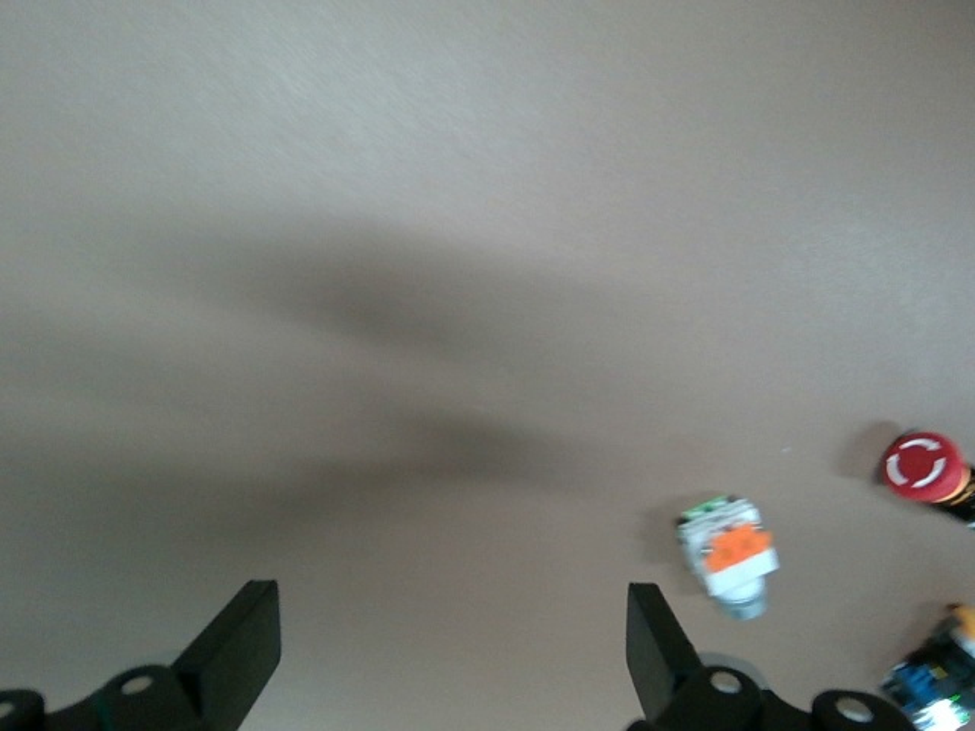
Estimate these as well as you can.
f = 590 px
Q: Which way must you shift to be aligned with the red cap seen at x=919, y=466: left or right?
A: right
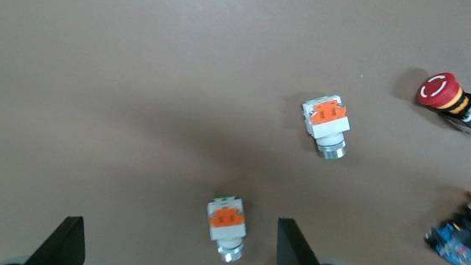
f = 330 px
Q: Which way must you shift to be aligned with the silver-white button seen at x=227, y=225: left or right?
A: right
